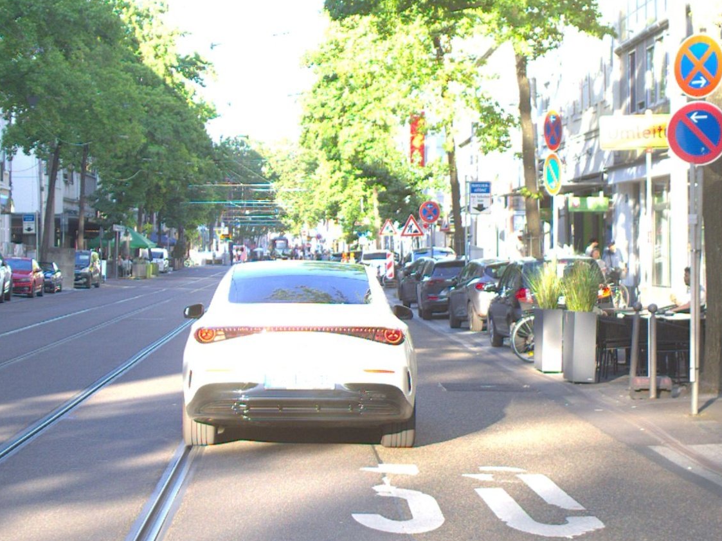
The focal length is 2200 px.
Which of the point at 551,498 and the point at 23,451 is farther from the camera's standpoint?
the point at 23,451

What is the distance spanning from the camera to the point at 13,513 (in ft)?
42.4

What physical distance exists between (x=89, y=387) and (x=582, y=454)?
8755 mm

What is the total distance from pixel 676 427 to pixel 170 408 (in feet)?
16.4

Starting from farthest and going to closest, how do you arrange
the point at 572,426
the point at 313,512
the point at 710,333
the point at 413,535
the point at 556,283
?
the point at 556,283 → the point at 710,333 → the point at 572,426 → the point at 313,512 → the point at 413,535

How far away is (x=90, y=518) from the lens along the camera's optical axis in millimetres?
12643

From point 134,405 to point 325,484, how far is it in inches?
285

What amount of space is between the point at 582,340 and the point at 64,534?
17.4 m

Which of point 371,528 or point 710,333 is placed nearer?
point 371,528

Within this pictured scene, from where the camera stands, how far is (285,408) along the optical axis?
16019 millimetres

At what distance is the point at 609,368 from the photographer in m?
25.4

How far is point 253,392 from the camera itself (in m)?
16.0

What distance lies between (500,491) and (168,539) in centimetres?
304

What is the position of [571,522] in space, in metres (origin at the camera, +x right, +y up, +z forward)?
(1.20, -1.43, 12.67)

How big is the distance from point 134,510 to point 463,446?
4.85 meters

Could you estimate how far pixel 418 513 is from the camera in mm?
12952

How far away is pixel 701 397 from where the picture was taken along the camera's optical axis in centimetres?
2181

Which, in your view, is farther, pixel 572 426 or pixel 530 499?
pixel 572 426

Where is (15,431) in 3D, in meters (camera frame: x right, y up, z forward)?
(-2.94, -1.36, 18.65)

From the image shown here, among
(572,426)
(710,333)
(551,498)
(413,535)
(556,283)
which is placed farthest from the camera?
(556,283)

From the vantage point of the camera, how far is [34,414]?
20258 millimetres

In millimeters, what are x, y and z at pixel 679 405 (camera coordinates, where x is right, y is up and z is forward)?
(3037, -1278, 21142)

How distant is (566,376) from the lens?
85.9 ft
